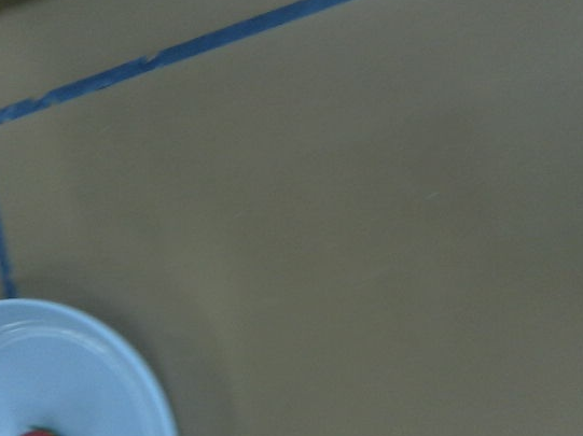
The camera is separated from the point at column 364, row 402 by 29.7 cm.
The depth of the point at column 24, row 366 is 32.6 cm.
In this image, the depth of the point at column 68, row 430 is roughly 32.3 cm.
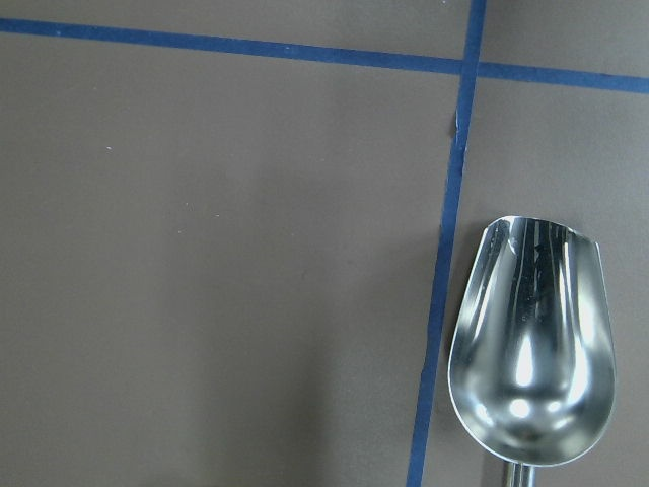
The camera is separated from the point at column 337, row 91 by 31.7 cm.
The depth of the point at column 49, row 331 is 33.7 cm.
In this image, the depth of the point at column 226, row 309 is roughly 32.7 cm.
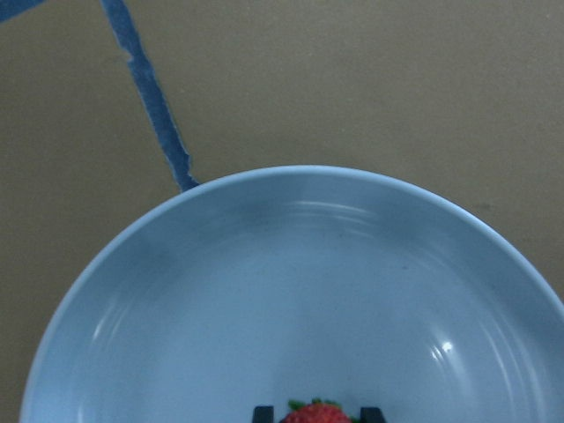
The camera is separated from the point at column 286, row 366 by 15.8 cm.
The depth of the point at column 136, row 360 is 15.7 cm.
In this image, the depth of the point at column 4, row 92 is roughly 17.7 cm.
